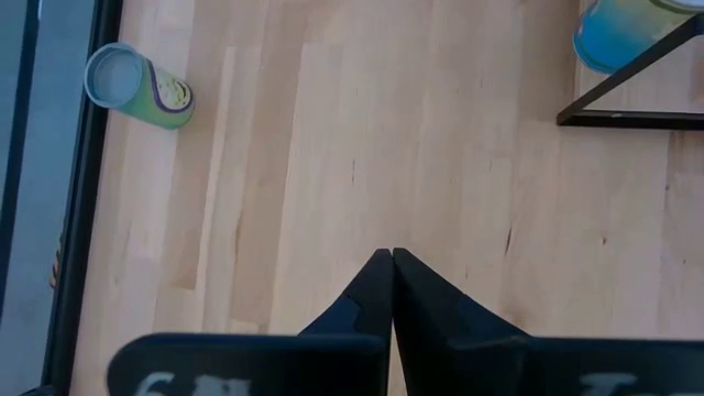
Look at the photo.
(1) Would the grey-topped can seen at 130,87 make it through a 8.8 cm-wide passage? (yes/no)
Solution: yes
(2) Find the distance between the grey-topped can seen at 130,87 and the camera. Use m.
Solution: 0.346 m from the camera.
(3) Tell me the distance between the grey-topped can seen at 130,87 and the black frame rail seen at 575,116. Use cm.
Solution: About 43.3 cm, straight-line.
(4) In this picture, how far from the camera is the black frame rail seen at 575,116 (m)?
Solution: The black frame rail seen at 575,116 sits about 0.337 m away.
